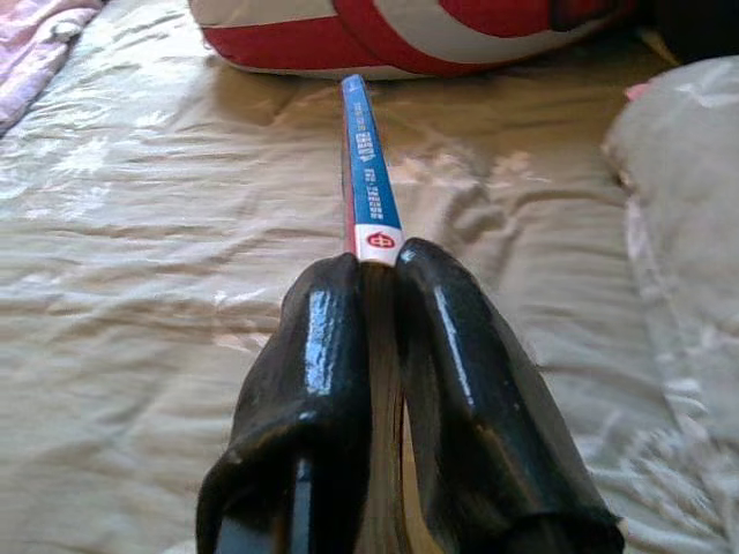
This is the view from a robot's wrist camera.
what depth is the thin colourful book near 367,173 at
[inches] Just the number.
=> 5
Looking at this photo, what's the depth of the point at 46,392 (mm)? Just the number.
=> 375
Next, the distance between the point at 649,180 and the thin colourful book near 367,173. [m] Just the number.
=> 0.39
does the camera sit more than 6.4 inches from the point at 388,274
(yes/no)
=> no
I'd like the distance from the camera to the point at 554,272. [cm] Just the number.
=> 41
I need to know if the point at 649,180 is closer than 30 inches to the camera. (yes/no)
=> yes
